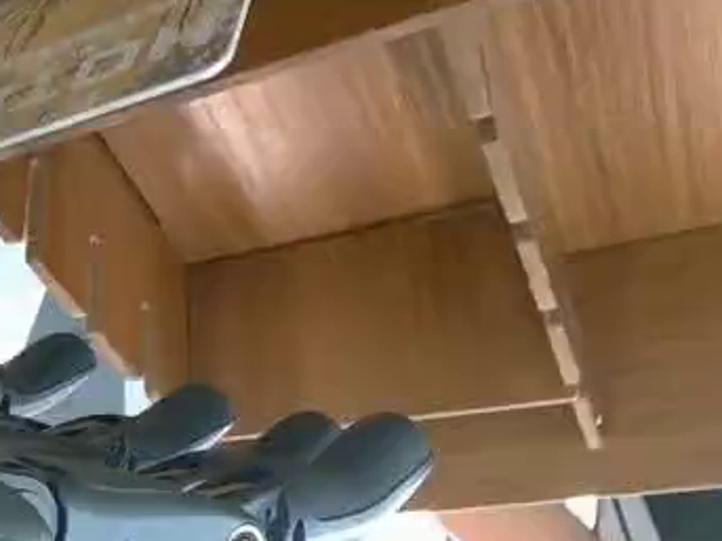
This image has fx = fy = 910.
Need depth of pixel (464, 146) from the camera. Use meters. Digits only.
0.223

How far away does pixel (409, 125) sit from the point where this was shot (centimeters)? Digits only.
21.8

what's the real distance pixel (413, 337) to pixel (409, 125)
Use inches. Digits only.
2.0

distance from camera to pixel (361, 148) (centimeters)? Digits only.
22.4

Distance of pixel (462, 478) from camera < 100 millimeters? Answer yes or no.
No.

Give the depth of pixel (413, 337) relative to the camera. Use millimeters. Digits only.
226

